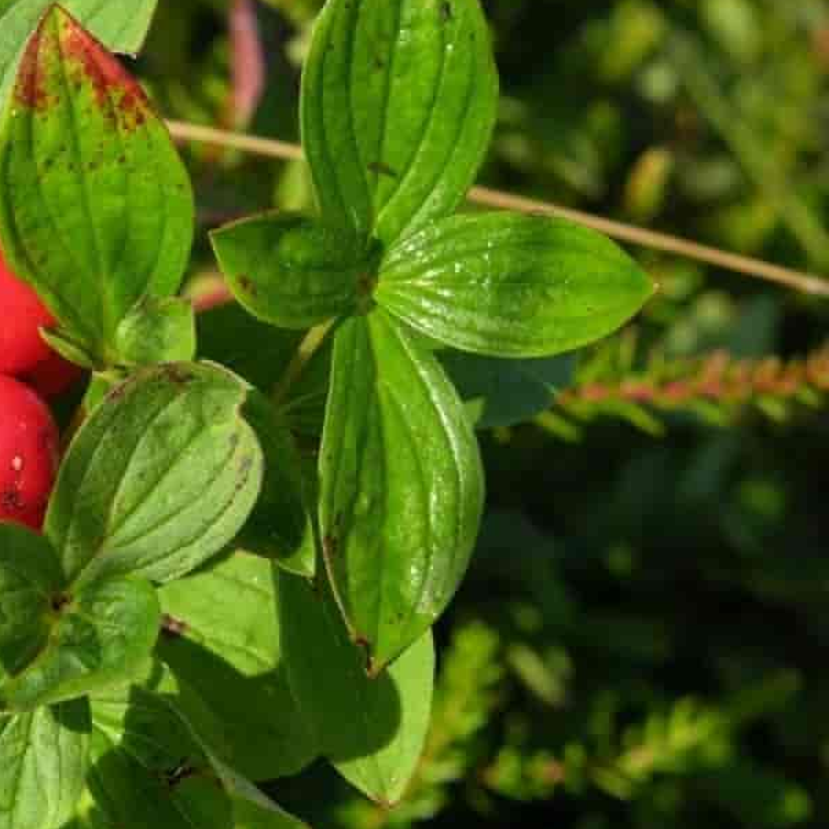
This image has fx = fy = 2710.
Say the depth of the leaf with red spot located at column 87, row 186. 14.0 cm.
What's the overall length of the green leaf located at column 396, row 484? 1.8 cm.
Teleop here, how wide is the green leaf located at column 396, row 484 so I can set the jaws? 0.8 cm.
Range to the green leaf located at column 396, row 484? 14.1 cm.
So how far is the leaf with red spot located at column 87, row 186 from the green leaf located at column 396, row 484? 2.2 cm.
